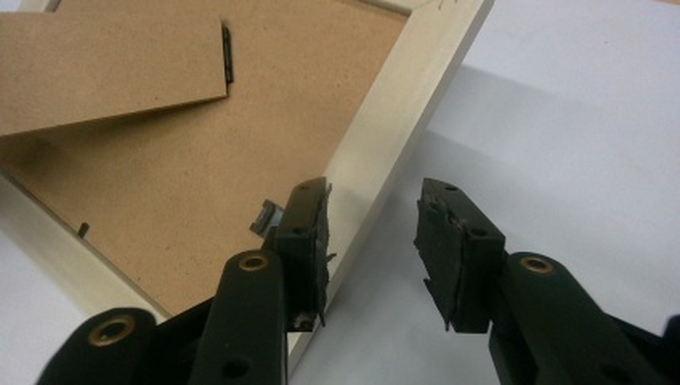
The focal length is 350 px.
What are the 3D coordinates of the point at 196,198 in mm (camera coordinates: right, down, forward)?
(-61, 3, 149)

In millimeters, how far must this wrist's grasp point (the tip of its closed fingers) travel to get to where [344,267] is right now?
23

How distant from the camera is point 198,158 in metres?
0.152

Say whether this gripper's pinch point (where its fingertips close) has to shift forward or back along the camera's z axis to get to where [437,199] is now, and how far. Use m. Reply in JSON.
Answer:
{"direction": "back", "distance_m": 0.022}

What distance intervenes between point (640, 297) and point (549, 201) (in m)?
0.052

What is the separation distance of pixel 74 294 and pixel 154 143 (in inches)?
3.23

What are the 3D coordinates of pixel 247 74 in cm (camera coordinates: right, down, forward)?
(-3.9, -5.1, 15.0)

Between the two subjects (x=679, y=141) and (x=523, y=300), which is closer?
(x=523, y=300)

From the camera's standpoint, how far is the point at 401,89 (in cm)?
10.8

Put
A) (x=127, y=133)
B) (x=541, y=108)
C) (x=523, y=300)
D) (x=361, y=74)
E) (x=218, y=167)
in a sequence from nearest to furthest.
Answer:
(x=523, y=300) → (x=361, y=74) → (x=218, y=167) → (x=127, y=133) → (x=541, y=108)

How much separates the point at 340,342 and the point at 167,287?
0.078 meters

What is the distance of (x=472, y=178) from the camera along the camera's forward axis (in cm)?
17.9

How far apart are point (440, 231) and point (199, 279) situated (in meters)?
0.102

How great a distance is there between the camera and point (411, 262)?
164 millimetres

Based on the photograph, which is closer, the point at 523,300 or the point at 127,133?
the point at 523,300

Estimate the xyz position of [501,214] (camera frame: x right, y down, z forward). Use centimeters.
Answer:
(7.8, 1.1, 16.9)

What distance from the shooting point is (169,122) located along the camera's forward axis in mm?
162

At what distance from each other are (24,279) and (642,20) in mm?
387

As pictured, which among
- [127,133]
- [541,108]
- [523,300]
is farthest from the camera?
[541,108]

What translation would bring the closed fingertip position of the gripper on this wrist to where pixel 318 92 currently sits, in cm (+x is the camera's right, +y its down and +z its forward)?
(-1.7, -4.4, 2.0)

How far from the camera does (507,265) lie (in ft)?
0.226

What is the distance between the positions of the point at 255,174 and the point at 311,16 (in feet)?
0.224

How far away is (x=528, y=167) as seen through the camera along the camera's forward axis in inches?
7.00

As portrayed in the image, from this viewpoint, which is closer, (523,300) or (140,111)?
(523,300)

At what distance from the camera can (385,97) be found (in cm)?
11.1

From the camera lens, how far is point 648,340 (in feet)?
0.191

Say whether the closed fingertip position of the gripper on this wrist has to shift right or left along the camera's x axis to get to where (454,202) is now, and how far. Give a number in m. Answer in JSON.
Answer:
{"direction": "right", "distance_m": 0.020}
